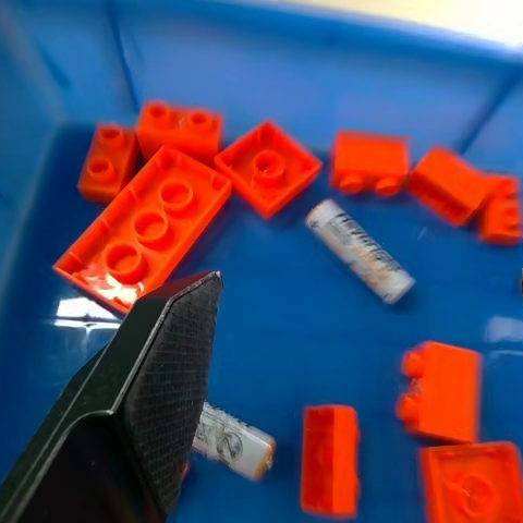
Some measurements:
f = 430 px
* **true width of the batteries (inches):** 0.6
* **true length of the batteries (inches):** 1.9
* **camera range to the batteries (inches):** 6.6
